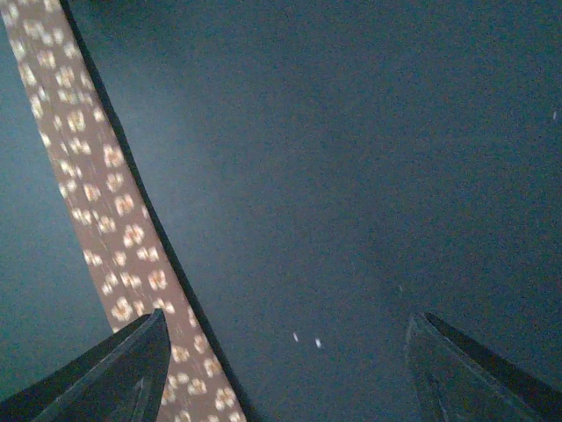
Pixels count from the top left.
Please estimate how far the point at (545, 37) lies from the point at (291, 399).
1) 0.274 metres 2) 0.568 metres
1

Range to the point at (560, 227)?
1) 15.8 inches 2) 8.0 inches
2

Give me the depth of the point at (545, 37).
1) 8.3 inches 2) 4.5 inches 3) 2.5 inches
1

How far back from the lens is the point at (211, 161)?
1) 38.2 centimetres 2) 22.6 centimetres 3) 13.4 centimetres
2

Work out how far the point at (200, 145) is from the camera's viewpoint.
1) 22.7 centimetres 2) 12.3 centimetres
1

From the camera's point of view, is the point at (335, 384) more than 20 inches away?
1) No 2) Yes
1

